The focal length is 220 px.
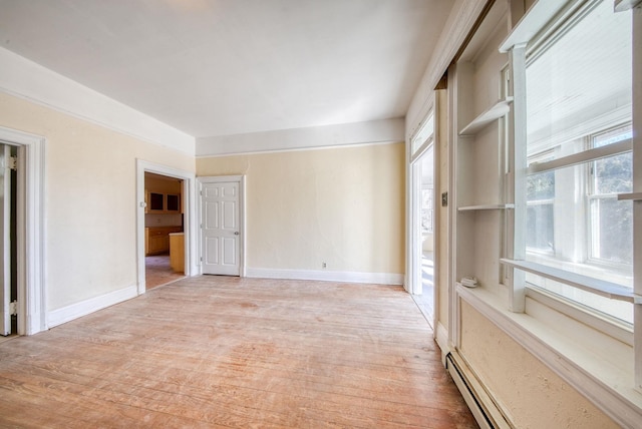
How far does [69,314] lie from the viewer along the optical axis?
2492 millimetres

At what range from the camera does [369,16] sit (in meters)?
1.71

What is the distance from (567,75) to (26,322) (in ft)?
14.8

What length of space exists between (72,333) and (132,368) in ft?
3.84

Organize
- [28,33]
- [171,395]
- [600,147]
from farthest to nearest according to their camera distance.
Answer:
1. [28,33]
2. [171,395]
3. [600,147]

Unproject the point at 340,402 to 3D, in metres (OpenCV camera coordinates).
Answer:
(0.13, 1.21, 1.41)

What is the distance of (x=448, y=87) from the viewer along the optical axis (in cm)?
177

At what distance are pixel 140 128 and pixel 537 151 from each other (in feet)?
14.7

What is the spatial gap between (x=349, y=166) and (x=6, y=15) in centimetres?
369

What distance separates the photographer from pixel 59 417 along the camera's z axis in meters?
1.31

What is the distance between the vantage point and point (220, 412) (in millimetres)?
1346

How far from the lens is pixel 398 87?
8.91 feet

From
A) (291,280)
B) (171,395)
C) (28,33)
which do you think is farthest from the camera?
(291,280)

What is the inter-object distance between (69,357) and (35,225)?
4.64 ft

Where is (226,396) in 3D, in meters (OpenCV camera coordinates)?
(-0.63, 1.21, 1.46)

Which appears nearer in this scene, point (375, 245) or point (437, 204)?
point (437, 204)

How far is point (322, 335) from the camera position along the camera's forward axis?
2.19 meters

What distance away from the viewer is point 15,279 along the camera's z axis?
2271mm

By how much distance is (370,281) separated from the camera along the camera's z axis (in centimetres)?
379

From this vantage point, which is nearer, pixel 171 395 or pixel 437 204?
pixel 171 395

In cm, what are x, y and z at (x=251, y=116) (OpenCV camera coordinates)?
(-110, -155, 348)

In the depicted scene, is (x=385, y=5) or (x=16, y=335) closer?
(x=385, y=5)

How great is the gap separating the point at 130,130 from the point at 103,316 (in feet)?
8.13
